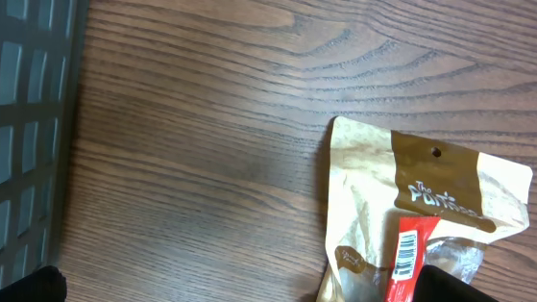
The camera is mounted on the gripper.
How much should the hand move in the plane at right angles to the fingers to point right at the grey basket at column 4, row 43?
a. 10.3 cm left, then 6.4 cm down
b. 10.3 cm right, then 6.4 cm up
c. 10.3 cm left, then 6.4 cm up
d. 10.3 cm right, then 6.4 cm down
c
The gripper needs to line up with the brown pouch; what side-to-side move does that take?
a. 11.6 cm left
b. 11.6 cm right
b
I need to line up with the barcode label. How far sideways?
a. 11.2 cm right
b. 11.2 cm left
a
If we only count the gripper's forward direction, how far is the barcode label from the fingertips?
a. 0.9 cm
b. 4.1 cm
c. 8.8 cm
d. 1.9 cm
c
